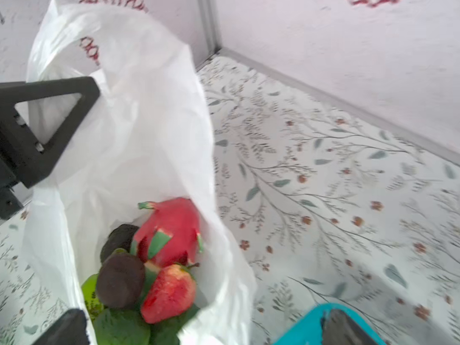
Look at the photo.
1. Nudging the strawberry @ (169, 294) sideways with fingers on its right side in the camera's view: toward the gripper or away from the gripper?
Away from the gripper.
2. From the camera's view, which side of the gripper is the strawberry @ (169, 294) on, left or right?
Left.
